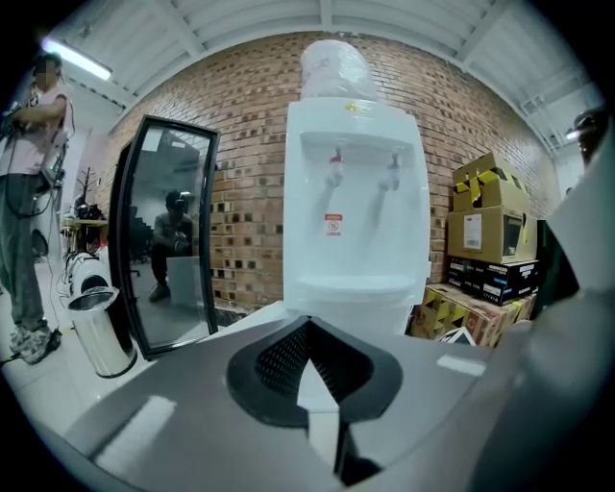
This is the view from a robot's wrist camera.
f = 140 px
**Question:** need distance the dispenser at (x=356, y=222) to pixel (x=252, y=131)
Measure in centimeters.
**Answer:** Close to 80.5 cm.

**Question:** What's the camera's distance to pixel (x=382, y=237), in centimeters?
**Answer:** It's roughly 27.7 cm from the lens.

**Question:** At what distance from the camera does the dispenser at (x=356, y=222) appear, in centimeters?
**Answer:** That's 27.9 cm.

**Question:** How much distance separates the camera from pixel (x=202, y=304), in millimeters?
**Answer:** I'd estimate 555 mm.

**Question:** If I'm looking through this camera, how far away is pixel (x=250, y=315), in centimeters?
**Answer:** Close to 23.5 cm.

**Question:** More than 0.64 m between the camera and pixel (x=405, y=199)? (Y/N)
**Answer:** N.

